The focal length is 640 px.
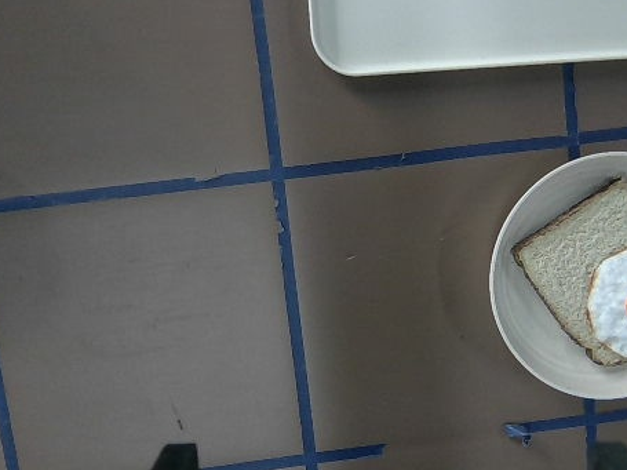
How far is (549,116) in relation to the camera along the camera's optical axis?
50.8 centimetres

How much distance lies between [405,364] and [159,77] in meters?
0.303

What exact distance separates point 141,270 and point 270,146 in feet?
0.469

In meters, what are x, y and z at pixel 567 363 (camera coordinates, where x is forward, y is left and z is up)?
(0.522, -0.210, -0.106)

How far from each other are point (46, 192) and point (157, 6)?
168 mm

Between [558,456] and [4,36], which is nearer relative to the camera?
[4,36]

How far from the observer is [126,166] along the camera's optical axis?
50.5 centimetres

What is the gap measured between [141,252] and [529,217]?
1.018 feet

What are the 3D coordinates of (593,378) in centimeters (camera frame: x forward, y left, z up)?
(52.0, -23.1, -11.8)

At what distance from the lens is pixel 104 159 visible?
1.655 feet

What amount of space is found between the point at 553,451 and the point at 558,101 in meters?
0.296

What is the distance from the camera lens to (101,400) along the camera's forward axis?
1.729 feet

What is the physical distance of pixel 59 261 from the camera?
1.683 feet

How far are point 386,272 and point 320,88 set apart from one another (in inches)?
6.15

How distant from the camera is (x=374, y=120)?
0.506 m

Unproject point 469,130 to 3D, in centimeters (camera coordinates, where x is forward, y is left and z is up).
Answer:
(50.8, -12.5, 8.4)

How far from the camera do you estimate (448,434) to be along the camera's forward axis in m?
0.538

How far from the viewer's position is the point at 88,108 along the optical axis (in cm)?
50.0

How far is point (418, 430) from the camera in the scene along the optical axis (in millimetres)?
537

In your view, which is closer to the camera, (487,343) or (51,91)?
(51,91)
